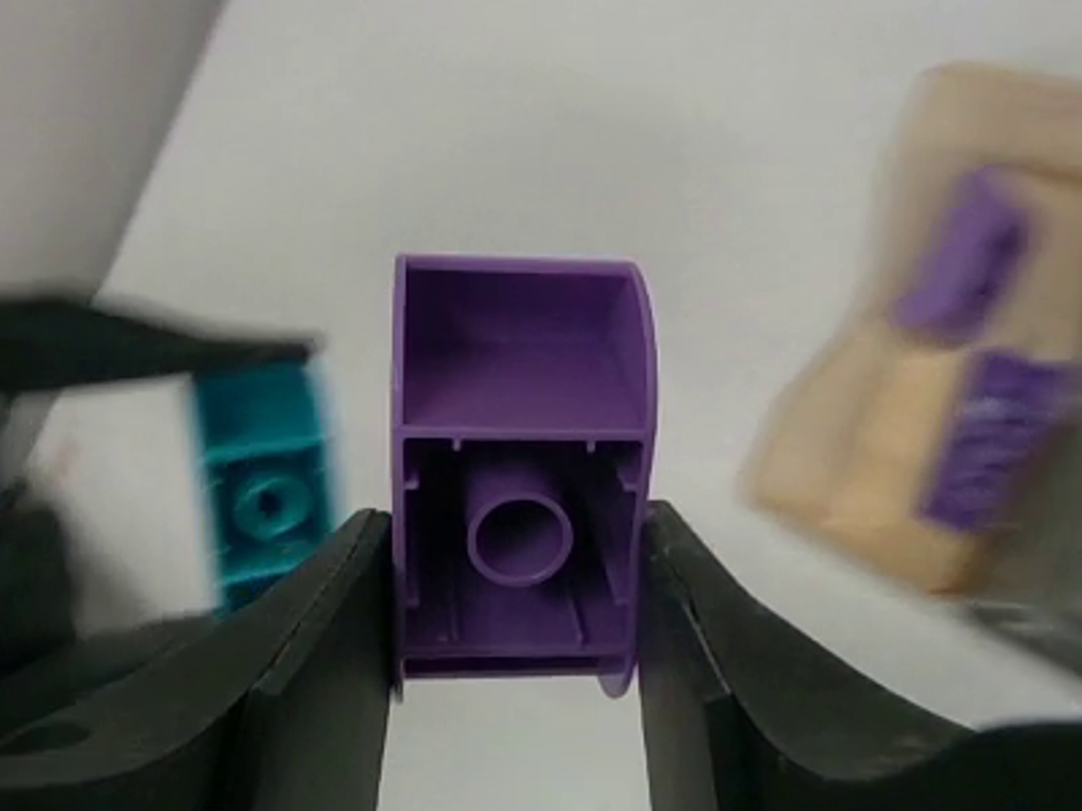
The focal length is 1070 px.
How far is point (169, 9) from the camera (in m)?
0.834
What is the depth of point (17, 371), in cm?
22.8
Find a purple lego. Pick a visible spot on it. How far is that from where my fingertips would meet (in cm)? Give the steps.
Where the fingertips would meet: pixel (519, 527), depth ≈ 14.9 cm
Purple lego: pixel (526, 355), depth ≈ 14.1 cm
Ahead = object depth − fingertip depth = 14.1 − 14.9 = -0.8 cm
Right of the fingertips ≈ 0.1 cm
Down from the fingertips ≈ -2.4 cm
Straight-line distance = √(ahead² + right² + down²) = √((-0.8)² + 0.1² + (-2.4)²) = 2.5 cm
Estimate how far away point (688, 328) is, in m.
0.468
